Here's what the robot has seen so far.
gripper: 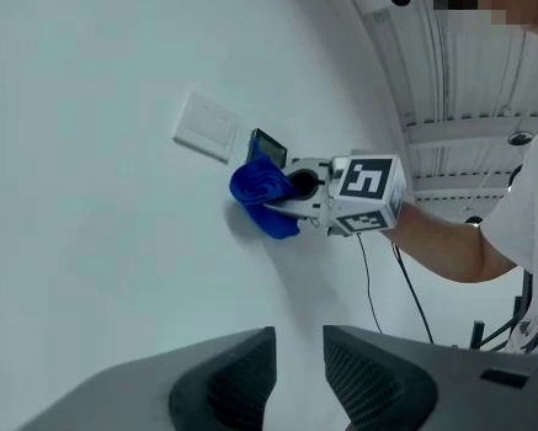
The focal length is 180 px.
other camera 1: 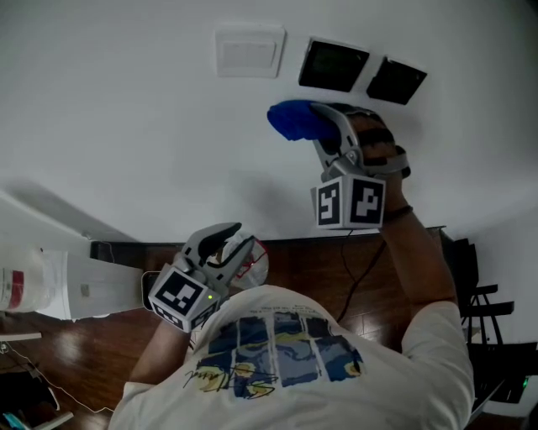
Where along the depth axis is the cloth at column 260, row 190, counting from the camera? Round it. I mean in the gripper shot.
I'd estimate 25 centimeters.
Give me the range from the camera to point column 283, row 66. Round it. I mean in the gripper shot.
Approximately 41 centimeters.
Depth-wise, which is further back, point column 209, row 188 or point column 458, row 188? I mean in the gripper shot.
Point column 458, row 188 lies farther out.
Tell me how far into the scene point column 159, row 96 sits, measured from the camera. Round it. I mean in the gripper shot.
Looks like 22 centimeters.
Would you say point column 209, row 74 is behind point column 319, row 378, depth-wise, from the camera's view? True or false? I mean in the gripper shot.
false
